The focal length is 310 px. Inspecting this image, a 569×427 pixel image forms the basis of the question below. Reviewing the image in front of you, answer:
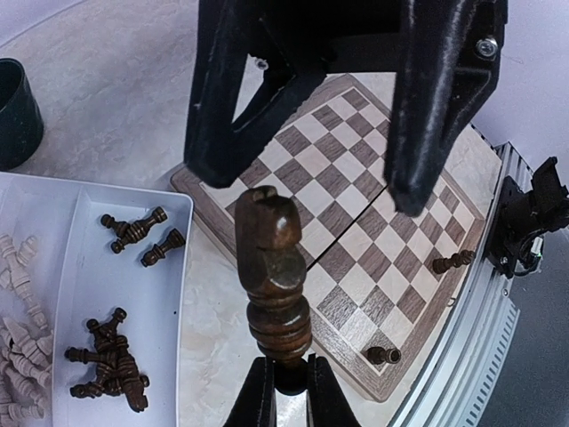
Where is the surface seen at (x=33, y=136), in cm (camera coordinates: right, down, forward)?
(-25.7, -7.8, 24.1)

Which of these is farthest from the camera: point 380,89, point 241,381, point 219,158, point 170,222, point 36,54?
point 380,89

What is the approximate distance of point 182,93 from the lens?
33.7 centimetres

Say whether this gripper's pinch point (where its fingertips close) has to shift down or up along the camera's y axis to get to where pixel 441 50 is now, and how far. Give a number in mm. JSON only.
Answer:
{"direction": "up", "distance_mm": 77}

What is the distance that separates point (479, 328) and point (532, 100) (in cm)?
44.8

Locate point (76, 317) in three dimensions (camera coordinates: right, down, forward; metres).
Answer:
(-0.180, 0.089, 0.218)

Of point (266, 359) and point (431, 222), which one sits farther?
point (431, 222)

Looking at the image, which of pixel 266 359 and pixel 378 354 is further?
pixel 378 354

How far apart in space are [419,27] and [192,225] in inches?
10.55

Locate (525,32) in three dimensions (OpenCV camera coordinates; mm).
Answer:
(426, -321, 375)

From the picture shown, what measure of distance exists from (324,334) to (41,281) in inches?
10.20

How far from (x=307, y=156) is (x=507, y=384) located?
41.5 centimetres

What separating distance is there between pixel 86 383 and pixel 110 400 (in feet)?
0.09

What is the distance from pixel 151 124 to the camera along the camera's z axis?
311mm

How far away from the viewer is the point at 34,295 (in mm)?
210

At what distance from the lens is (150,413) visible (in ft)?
0.69

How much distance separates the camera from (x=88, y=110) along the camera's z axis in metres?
0.29

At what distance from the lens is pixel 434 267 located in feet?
1.04

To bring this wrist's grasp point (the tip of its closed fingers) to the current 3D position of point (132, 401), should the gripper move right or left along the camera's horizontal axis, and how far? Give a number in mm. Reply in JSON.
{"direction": "left", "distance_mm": 115}

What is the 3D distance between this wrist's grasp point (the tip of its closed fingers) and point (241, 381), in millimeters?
182

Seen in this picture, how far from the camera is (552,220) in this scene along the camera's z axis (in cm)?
32.8

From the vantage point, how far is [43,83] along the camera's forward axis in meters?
0.29

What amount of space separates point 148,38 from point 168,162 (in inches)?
8.17

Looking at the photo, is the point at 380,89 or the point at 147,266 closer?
the point at 147,266

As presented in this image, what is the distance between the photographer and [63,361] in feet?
0.63

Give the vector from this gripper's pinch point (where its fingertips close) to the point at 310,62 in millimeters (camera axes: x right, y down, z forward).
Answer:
(8, -109, 18)

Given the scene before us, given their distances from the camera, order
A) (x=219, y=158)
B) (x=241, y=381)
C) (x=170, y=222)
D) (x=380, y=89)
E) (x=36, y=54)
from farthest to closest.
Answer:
(x=380, y=89)
(x=36, y=54)
(x=170, y=222)
(x=241, y=381)
(x=219, y=158)
